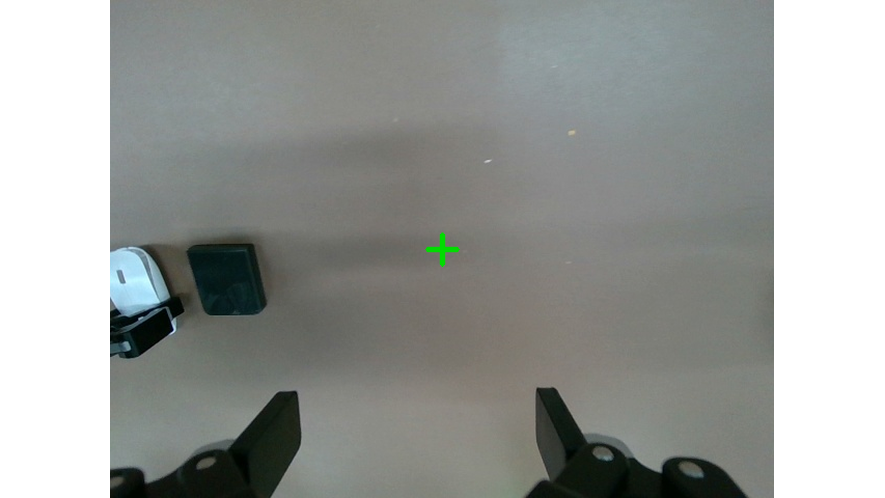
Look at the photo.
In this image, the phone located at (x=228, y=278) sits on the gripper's left.
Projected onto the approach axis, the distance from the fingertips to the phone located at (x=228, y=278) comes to 28.9 cm.
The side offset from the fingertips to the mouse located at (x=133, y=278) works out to 33.2 cm left.
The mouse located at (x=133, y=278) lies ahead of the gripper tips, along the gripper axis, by 28.2 cm.
